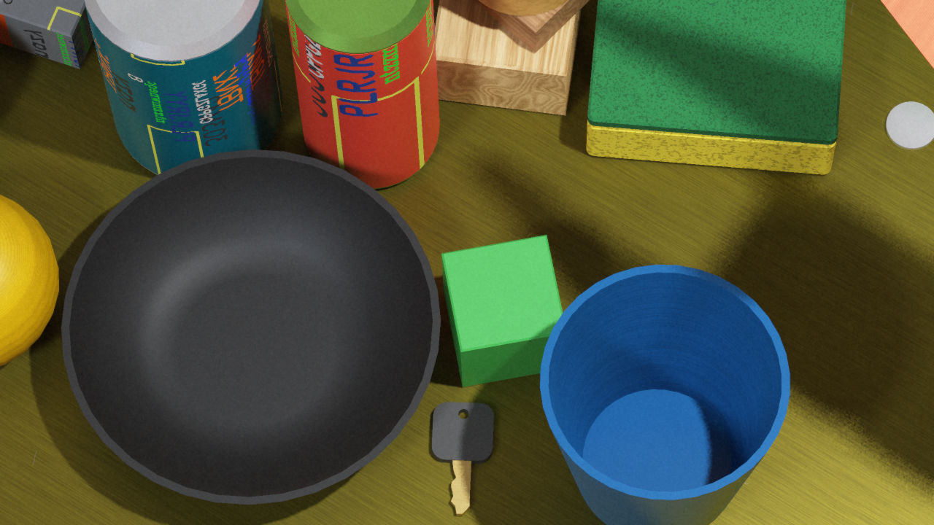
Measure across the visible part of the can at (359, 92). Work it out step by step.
True size: about 5.2 cm
Edge pixels: (298, 96), (437, 88)
Size in pixels = sqrt((437 - 298)^2 + (96 - 88)^2) = 139 px
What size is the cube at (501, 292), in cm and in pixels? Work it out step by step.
True size: about 5.3 cm
Edge pixels: (493, 244), (516, 377)
Size in pixels = sqrt((516 - 493)^2 + (377 - 244)^2) = 135 px
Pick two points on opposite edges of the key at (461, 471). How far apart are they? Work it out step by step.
True size: about 4.4 cm
Edge pixels: (460, 515), (463, 403)
Size in pixels = sqrt((463 - 460)^2 + (515 - 403)^2) = 112 px
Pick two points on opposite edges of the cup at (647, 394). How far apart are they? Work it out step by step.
True size: about 8.7 cm
Edge pixels: (541, 394), (789, 394)
Size in pixels = 789 - 541 = 248 px
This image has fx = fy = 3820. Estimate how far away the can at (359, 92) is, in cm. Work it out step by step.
Distance from the camera = focal length * true size / size in pixels = 3820 * 5.2 / 139 = 142.9 cm
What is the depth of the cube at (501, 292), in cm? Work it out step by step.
Distance from the camera = focal length * true size / size in pixels = 3820 * 5.3 / 135 = 150.0 cm
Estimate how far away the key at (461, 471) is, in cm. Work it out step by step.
Distance from the camera = focal length * true size / size in pixels = 3820 * 4.4 / 112 = 150.1 cm
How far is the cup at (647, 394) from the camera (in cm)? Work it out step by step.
Distance from the camera = focal length * true size / size in pixels = 3820 * 8.7 / 248 = 134.0 cm
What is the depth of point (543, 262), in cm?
142.2
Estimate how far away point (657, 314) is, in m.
1.392
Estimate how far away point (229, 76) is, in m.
1.397
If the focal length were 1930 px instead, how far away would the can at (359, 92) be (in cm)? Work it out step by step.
Distance from the camera = focal length * true size / size in pixels = 1930 * 5.2 / 139 = 72.2 cm
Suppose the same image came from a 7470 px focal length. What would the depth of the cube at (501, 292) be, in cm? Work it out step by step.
Distance from the camera = focal length * true size / size in pixels = 7470 * 5.3 / 135 = 293.3 cm
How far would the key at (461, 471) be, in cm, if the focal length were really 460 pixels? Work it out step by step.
Distance from the camera = focal length * true size / size in pixels = 460 * 4.4 / 112 = 18.1 cm
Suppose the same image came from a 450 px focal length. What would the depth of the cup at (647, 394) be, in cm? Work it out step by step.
Distance from the camera = focal length * true size / size in pixels = 450 * 8.7 / 248 = 15.8 cm
